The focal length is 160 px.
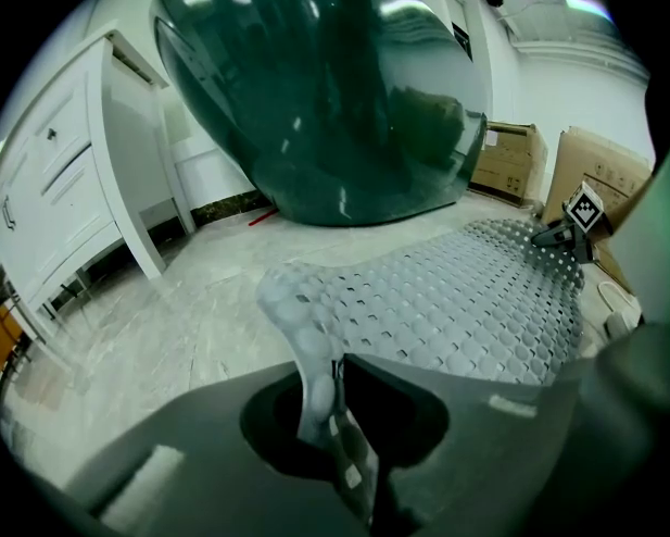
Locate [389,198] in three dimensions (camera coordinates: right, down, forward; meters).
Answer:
(0.133, -0.173, 0.375)

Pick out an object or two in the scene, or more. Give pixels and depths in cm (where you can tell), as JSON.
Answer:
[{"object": "white cabinet", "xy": [64, 200]}, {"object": "mat", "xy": [465, 298], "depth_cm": 20.3}, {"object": "tub", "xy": [336, 103]}]

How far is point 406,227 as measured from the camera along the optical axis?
0.420 m

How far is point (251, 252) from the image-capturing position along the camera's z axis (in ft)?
1.236

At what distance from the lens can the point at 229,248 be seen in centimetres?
41.5

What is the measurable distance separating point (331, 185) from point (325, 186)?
0.052ft

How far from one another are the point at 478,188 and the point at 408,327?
1408 mm

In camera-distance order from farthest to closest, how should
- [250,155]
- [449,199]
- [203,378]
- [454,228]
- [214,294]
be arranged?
[449,199] > [454,228] > [250,155] > [214,294] > [203,378]

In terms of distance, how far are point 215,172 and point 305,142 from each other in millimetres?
623

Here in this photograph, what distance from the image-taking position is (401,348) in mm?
161

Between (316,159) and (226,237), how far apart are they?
392 mm

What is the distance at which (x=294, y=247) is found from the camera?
0.373 meters

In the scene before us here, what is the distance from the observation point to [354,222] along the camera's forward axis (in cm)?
42.0

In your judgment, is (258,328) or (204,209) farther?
(204,209)

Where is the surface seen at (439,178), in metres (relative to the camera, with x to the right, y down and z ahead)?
(0.306, -0.267, 0.402)

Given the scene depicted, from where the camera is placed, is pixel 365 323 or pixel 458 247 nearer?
pixel 365 323

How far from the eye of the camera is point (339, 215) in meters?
0.409

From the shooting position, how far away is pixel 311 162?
31.5cm
